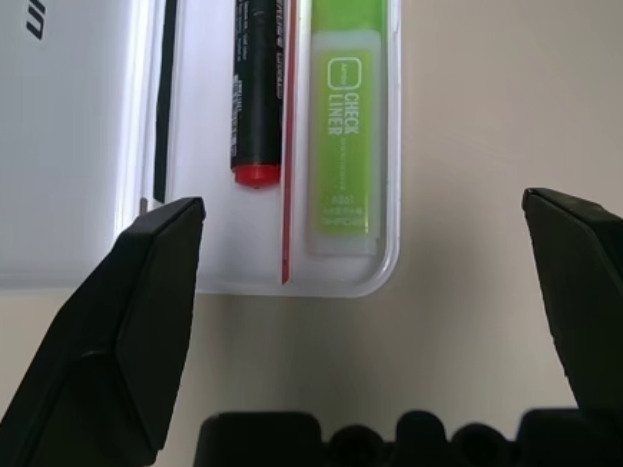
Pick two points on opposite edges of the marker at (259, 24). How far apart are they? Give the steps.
Real span ~ 1.7 cm
Opposite edges: (235, 24), (282, 24)
Apparent span = 282 - 235 = 47 px
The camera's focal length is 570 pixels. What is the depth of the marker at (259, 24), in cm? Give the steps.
Depth = focal length * real span / apparent span = 570 * 1.7 / 47 = 20.6 cm
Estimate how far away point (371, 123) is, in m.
0.191
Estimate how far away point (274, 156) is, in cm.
19.4
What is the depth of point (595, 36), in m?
0.197
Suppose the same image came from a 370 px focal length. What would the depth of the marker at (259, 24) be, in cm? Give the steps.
Depth = focal length * real span / apparent span = 370 * 1.7 / 47 = 13.4 cm
